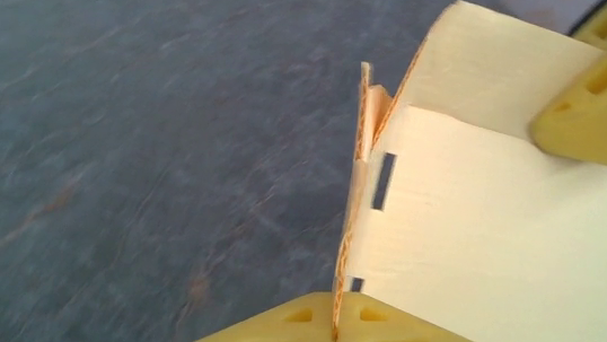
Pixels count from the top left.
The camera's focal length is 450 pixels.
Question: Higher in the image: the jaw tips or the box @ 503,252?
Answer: the box @ 503,252

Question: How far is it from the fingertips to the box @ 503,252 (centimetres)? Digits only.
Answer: 10

